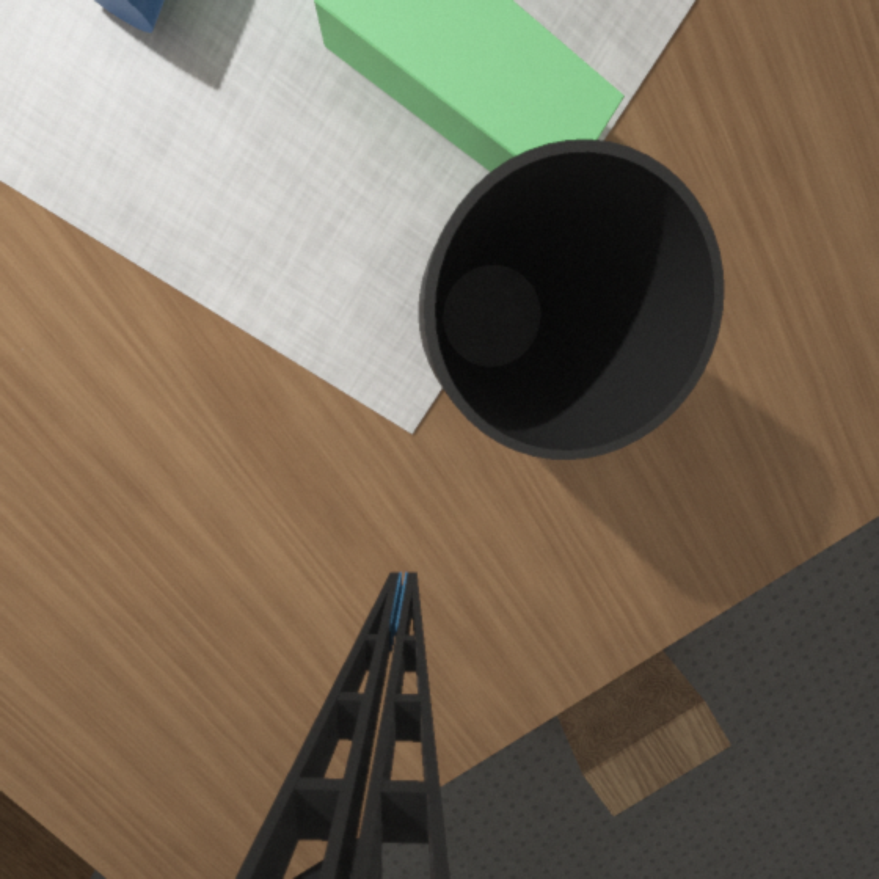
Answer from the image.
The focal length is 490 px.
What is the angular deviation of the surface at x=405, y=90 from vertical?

About 0 deg.

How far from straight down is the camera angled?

About 14 deg.

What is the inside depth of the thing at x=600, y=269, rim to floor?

About 131 mm.

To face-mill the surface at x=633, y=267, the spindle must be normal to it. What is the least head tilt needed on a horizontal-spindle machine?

About 3 deg.

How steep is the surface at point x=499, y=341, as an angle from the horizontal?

About 0 deg.

